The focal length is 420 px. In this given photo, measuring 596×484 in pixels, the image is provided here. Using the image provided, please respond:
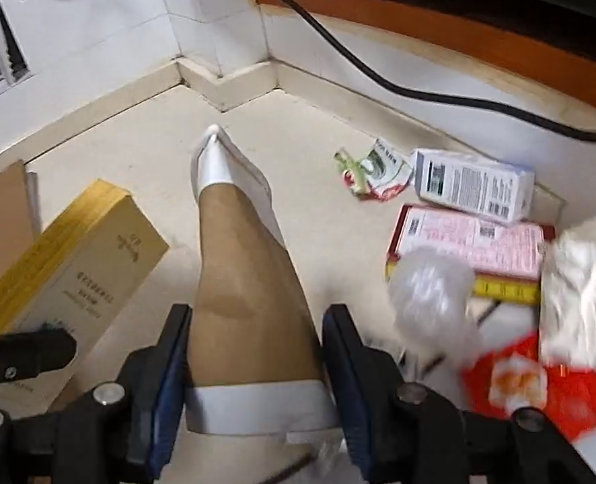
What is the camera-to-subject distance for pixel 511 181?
0.248m

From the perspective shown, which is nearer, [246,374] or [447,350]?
[246,374]

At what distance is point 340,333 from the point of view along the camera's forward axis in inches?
3.99

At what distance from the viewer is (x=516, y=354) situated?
0.686 ft

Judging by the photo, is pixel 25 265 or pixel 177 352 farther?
pixel 25 265

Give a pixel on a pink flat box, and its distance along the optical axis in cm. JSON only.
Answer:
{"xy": [469, 246], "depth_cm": 25.7}

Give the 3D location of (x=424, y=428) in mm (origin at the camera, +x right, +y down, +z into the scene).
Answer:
(24, 36, 70)

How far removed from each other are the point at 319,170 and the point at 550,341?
253mm

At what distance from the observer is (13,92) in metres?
0.456

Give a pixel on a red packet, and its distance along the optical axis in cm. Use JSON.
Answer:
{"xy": [539, 390], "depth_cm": 18.7}

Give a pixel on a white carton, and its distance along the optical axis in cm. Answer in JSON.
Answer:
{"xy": [471, 185], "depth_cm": 27.4}

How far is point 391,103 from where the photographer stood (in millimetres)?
357

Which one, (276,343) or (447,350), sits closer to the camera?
(276,343)

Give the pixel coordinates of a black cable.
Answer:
(459,100)

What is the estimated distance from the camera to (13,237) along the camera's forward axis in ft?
1.227

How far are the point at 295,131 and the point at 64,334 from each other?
34.3 centimetres

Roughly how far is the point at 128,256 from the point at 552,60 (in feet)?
0.836

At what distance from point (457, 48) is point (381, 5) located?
0.257 ft

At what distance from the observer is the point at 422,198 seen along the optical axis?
0.331m

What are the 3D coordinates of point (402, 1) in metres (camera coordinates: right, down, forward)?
(0.085, -0.183, 0.272)

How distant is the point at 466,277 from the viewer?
215 mm
